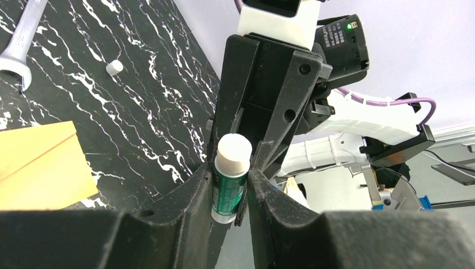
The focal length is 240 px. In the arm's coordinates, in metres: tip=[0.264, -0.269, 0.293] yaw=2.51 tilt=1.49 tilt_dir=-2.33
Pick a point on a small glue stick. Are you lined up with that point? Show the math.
Small glue stick: at (234, 147)
Going straight down, the gripper lands at: (29, 218)
Offset right in the picture ≈ -0.024 m, after correcting for the viewing angle (in raw pixels, the point is right of the landing spot)
Offset up in the picture ≈ -0.004 m
Picture right, in the arm's axes = (cos(yaw), sin(yaw)) = (cos(2.51), sin(2.51)) = (-0.807, 0.590)
Picture up, in the arm's axes = (-sin(yaw), cos(yaw)) = (-0.590, -0.807)
Move = offset right · picture right + offset up · picture up = -0.024 · (-0.807, 0.590) + (-0.004) · (-0.590, -0.807) = (0.022, -0.011) m
New position = tip + move = (0.264, -0.269) + (0.022, -0.011) = (0.286, -0.280) m
Distance to move = √(0.022² + (-0.011)²) = 0.025 m
Lined up (within 0.02 m)? 0.025 ≥ 0.02, so no
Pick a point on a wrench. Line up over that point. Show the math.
Wrench: at (14, 54)
Going straight down, the gripper lands at: (29, 218)
Offset right in the picture ≈ -0.091 m
Offset up in the picture ≈ 0.181 m
Picture right, in the arm's axes = (cos(yaw), sin(yaw)) = (cos(2.51), sin(2.51)) = (-0.807, 0.590)
Picture up, in the arm's axes = (-sin(yaw), cos(yaw)) = (-0.590, -0.807)
Move = offset right · picture right + offset up · picture up = -0.091 · (-0.807, 0.590) + 0.181 · (-0.590, -0.807) = (-0.033, -0.200) m
New position = tip + move = (0.264, -0.269) + (-0.033, -0.200) = (0.231, -0.469) m
Distance to move = √((-0.033)² + (-0.200)²) = 0.203 m
Already lined up (within 0.02 m)? 0.203 ≥ 0.02, so no
